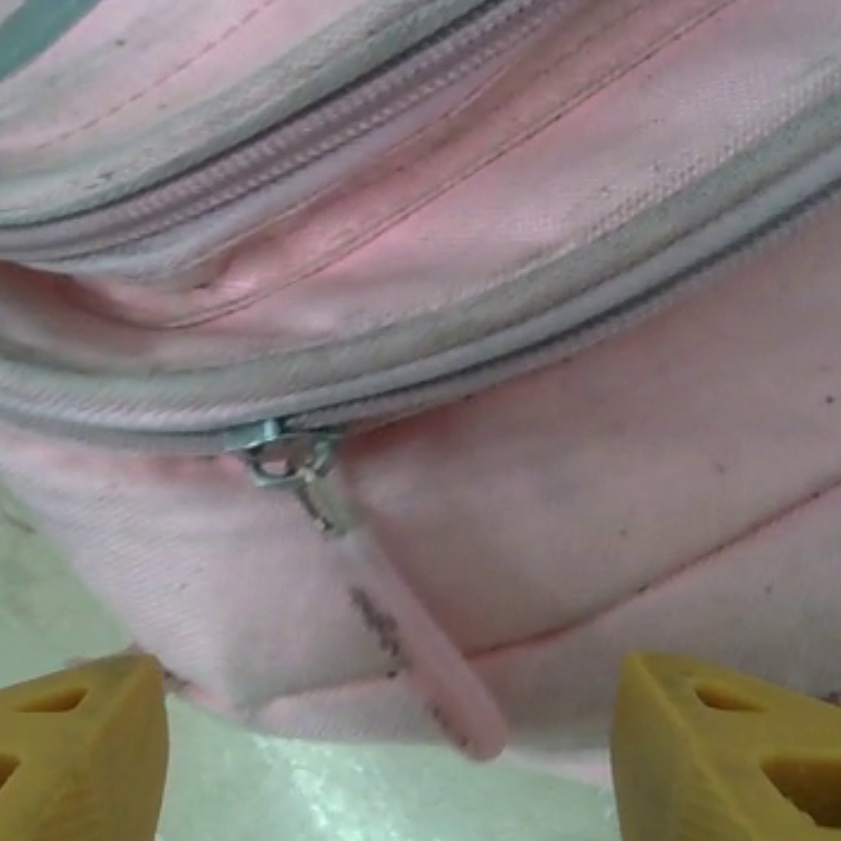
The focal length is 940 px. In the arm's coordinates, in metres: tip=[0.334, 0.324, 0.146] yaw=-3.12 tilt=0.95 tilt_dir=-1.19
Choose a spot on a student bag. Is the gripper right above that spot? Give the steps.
Student bag: pixel (630, 270)
Where the gripper would land: (462, 704)
Error right in the image: about 0.028 m
Error up in the image: about 0.041 m
Image right, in the arm's axes = (cos(yaw), sin(yaw)) = (cos(-3.12), sin(-3.12)) = (-1.000, -0.022)
Image up, in the arm's axes = (-sin(yaw), cos(yaw)) = (0.022, -1.000)
Move = error right * image right + error up * image up = 0.028 * (-1.000, -0.022) + 0.041 * (0.022, -1.000) = (-0.027, -0.042) m
Target = tip + move = (0.334, 0.324) + (-0.027, -0.042) = (0.307, 0.282) m
Distance to move = sqrt((-0.027)^2 + (-0.042)^2) = 0.050 m
Lined up (within 0.02 m)? 0.050 >= 0.02, so no
